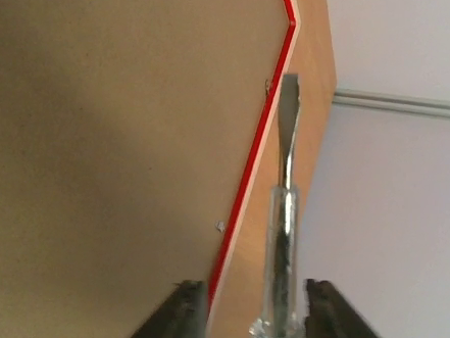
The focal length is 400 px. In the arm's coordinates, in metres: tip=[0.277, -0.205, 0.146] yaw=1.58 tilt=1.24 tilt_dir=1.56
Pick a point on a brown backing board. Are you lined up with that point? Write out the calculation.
Brown backing board: at (101, 69)
Where the gripper would land if it went straight down: (256, 302)
Gap right in the picture ≈ 0.101 m (as if seen from straight overhead; perspective puts the point's pixel left of the landing spot)
Gap up in the picture ≈ 0.021 m
Picture right, in the arm's axes = (cos(yaw), sin(yaw)) = (cos(1.58), sin(1.58)) = (-0.009, 1.000)
Picture up, in the arm's axes = (-sin(yaw), cos(yaw)) = (-1.000, -0.009)
Move = gap right · picture right + gap up · picture up = 0.101 · (-0.009, 1.000) + 0.021 · (-1.000, -0.009) = (-0.022, 0.101) m
New position = tip + move = (0.277, -0.205) + (-0.022, 0.101) = (0.255, -0.104) m
Distance to move = √((-0.022)² + 0.101²) = 0.103 m
Lined up (within 0.02 m)? 0.103 ≥ 0.02, so no
